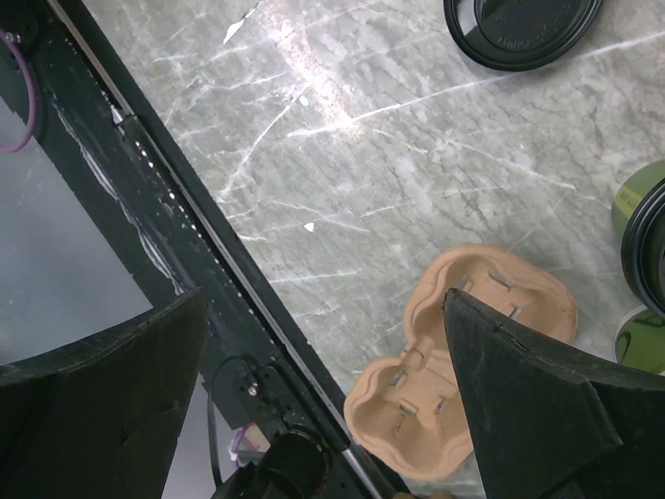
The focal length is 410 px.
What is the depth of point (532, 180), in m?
0.291
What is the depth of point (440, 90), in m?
0.298
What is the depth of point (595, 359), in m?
0.085
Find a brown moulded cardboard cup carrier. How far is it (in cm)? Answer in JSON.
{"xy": [402, 408], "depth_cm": 37.8}
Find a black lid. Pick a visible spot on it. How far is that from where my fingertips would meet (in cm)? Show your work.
Where the fingertips would meet: at (325, 298), depth ≈ 14.9 cm
Black lid: at (513, 35), depth ≈ 25.8 cm
Ahead = object depth - fingertip depth = 25.8 - 14.9 = 10.9 cm
Right of the fingertips ≈ 11.6 cm
Down from the fingertips ≈ -15.3 cm
Total distance = √(ahead² + right² + down²) = √(10.9² + 11.6² + (-15.3)²) = 22.1 cm
